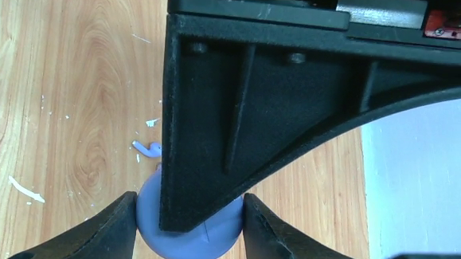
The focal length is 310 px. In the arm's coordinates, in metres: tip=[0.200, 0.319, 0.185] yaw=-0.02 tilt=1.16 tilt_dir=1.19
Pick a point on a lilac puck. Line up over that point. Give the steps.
Lilac puck: at (190, 250)
Spot straight below the gripper: (78, 204)
Offset right in the image ~ -0.006 m, ignoring height (the point only appears right of the landing spot because of the viewpoint)
Offset up in the image ~ -0.022 m
Image right, in the arm's axes = (cos(yaw), sin(yaw)) = (cos(-0.02), sin(-0.02)) = (1.000, -0.020)
Image up, in the arm's axes = (-sin(yaw), cos(yaw)) = (0.020, 1.000)
Move = offset right * image right + offset up * image up = -0.006 * (1.000, -0.020) + (-0.022) * (0.020, 1.000) = (-0.006, -0.022) m
Goal = tip + move = (0.200, 0.319) + (-0.006, -0.022) = (0.194, 0.297) m
Distance to move = sqrt((-0.006)**2 + (-0.022)**2) = 0.023 m
Lined up before moving (within 0.02 m)? 0.023 >= 0.02, so no
